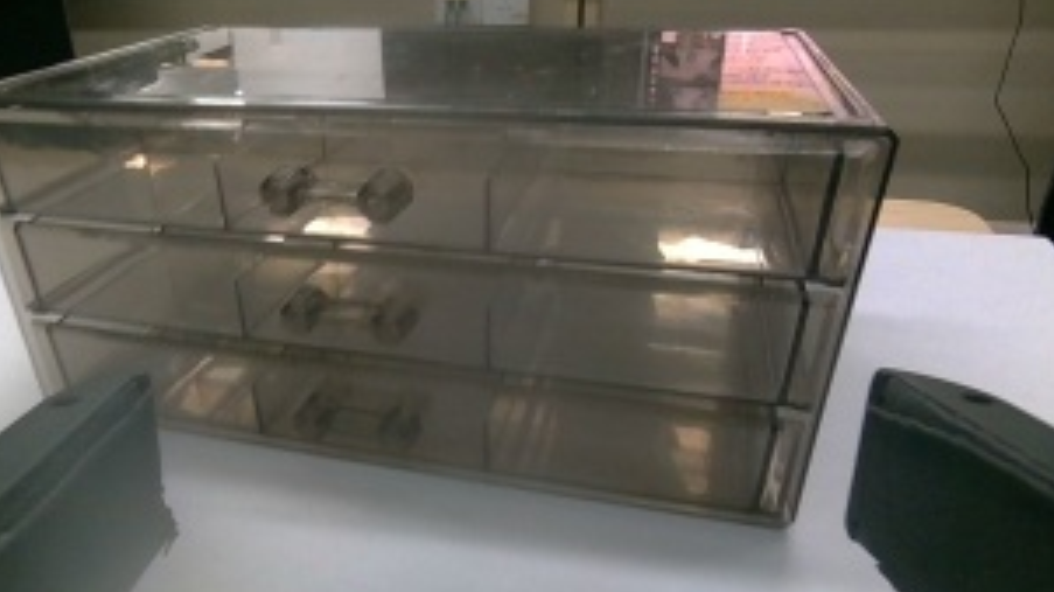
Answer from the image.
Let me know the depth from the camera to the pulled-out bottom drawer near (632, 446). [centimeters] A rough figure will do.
Looks like 20 centimeters.
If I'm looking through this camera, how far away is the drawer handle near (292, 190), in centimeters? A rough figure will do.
The camera is 18 centimeters from the drawer handle near (292, 190).
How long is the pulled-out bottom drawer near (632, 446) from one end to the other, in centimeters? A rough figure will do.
Probably 22 centimeters.
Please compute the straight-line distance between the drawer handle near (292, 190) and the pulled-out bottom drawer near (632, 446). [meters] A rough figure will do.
Approximately 0.11 meters.
